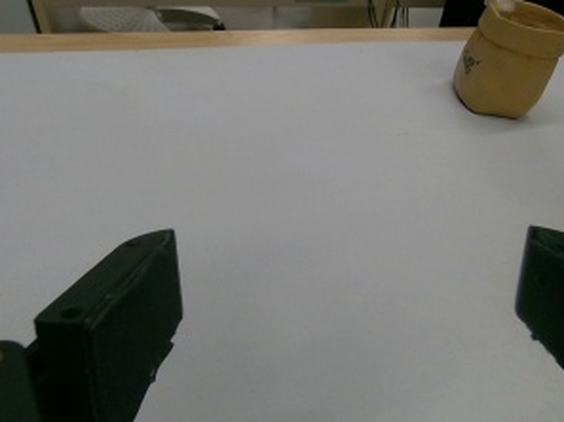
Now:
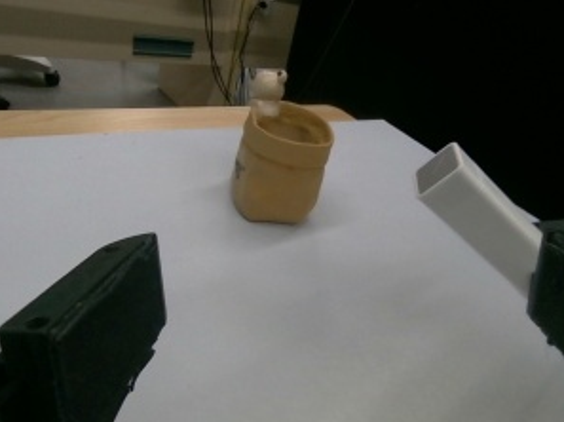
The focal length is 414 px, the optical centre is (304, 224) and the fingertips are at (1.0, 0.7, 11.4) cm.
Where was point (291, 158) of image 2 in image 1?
[532, 47]
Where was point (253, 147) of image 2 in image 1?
[492, 38]
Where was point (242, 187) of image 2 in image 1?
[472, 80]
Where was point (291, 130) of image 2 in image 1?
[535, 20]
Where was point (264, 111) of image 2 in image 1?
[502, 6]
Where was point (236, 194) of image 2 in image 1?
[463, 89]
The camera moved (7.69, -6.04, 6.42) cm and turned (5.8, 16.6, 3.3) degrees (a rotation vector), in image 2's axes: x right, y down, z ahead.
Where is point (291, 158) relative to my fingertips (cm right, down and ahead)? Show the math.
In image 1: (532, 47)
Lens distortion: small
With the camera's turn undone = (532, 47) rotated by (-5.8, -16.6, -3.3) degrees = (381, 102)
Shift in x = 381 − 291 = 90 px
Pixels from centre = 381 − 304 = 77 px
Depth = (focal length × move right − pixels from centre × move ahead) / shift = (414 × 7.69 − 77 × 6.42) / 90 = (3183.66 − 494.34) / 90 = 2689.32 / 90 = 29.9 cm
Right of the camera = (x − centre x) × depth / focal length = (291 − 304) × 29.9 / 414 = -0.9 cm
Down from the camera = (y − centre y) × depth / focal length = (158 − 224) × 29.9 / 414 = -4.8 cm
From the fingertips = (right, down, depth) − fingertips = (-0.9, -4.8, 29.9) − (1.0, 0.7, 11.4) = (-1.9, -5.5, 18.5) cm
Is that point where the fingertips would close? no
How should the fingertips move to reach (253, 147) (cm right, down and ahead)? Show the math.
In image 1: (492, 38)
Lens distortion: small
With the camera's turn undone = (492, 38) rotated by (-5.8, -16.6, -3.3) degrees = (348, 92)
Shift in x = 348 − 253 = 95 px
Pixels from centre = 348 − 304 = 44 px
Depth = (focal length × move right − pixels from centre × move ahead) / shift = (414 × 7.69 − 44 × 6.42) / 95 = (3183.66 − 282.48) / 95 = 2901.18 / 95 = 30.5 cm
Right of the camera = (x − centre x) × depth / focal length = (253 − 304) × 30.5 / 414 = -3.8 cm
Down from the camera = (y − centre y) × depth / focal length = (147 − 224) × 30.5 / 414 = -5.7 cm
From the fingertips = (right, down, depth) − fingertips = (-3.8, -5.7, 30.5) − (1.0, 0.7, 11.4) = (-4.8, -6.4, 19.1) cm
Is that point where the fingertips would close? no
